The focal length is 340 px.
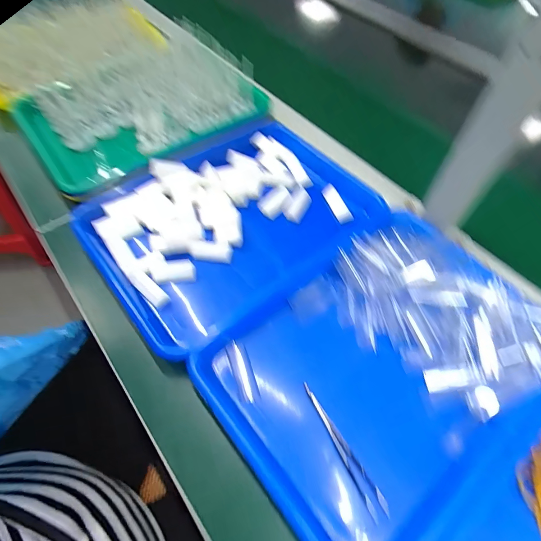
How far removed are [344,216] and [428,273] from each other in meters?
0.134

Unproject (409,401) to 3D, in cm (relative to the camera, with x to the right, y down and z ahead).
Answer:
(13.7, 12.9, 33.7)

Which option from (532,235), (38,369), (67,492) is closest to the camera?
(67,492)

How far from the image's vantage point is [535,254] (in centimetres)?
95.7

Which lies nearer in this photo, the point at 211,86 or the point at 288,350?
the point at 288,350

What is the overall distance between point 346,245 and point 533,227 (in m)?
0.834

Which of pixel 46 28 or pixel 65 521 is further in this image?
pixel 46 28

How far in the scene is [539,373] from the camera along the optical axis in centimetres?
32.6

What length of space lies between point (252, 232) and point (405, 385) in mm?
243

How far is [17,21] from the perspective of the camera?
0.597 m

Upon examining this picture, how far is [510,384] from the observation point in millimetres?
322

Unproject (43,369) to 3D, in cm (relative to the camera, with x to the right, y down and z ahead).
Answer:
(-32.5, 14.2, 49.7)

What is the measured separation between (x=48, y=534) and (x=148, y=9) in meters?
0.948

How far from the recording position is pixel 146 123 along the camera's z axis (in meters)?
0.517

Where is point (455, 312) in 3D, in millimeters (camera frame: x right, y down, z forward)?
(191, 43, 352)

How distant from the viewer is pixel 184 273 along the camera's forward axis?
0.398 m

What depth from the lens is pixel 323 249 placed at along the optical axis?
0.395m

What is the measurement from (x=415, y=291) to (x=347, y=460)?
0.183 m

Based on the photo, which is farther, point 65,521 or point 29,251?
point 29,251

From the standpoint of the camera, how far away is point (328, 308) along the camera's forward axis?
1.253ft

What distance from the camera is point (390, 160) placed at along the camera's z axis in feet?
5.943

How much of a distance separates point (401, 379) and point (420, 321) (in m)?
0.064

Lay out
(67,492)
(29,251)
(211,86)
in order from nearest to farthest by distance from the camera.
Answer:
1. (67,492)
2. (211,86)
3. (29,251)
